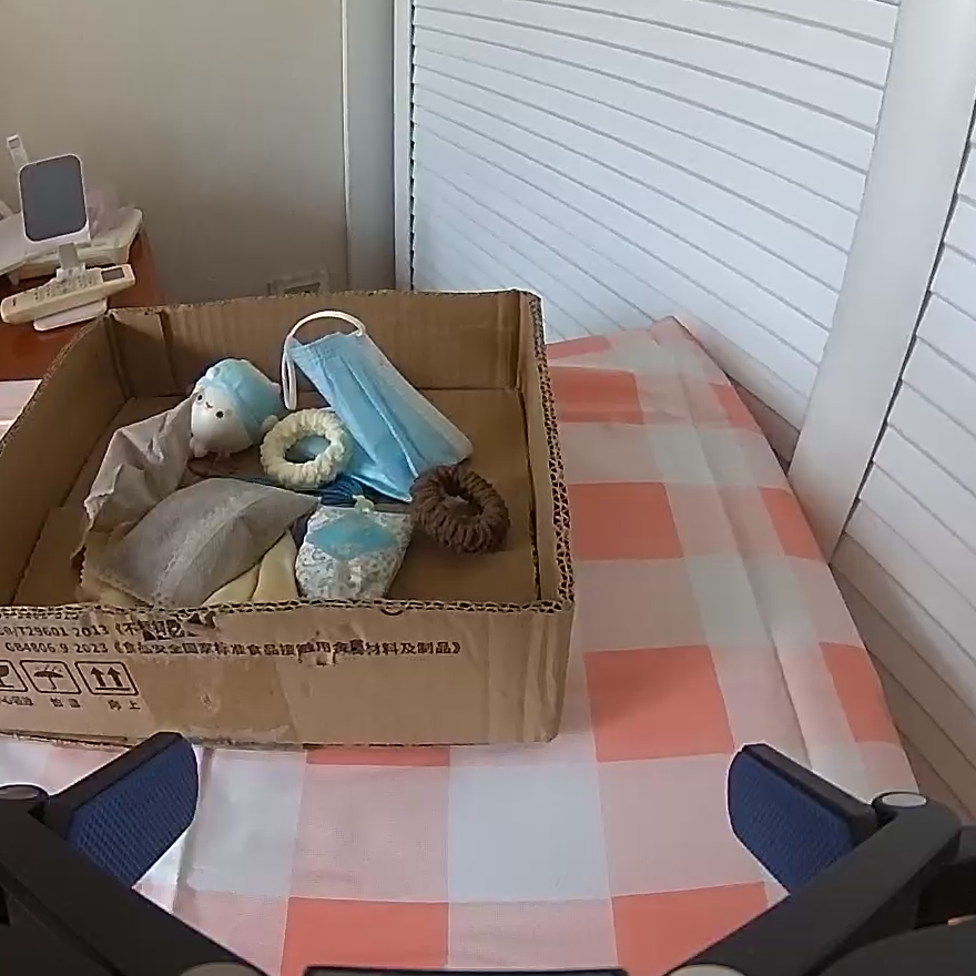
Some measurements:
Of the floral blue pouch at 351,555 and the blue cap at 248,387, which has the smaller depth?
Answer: The floral blue pouch.
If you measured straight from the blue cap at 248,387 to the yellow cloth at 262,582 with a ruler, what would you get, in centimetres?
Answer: 12.1 cm
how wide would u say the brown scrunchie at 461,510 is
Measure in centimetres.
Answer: The brown scrunchie at 461,510: about 4.2 cm.
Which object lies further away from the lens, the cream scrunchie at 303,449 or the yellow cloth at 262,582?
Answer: The cream scrunchie lies farther out.
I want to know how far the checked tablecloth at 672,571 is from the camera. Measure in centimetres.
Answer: It's about 38.4 cm away.
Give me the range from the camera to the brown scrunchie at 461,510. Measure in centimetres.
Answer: Its depth is about 36.2 cm.
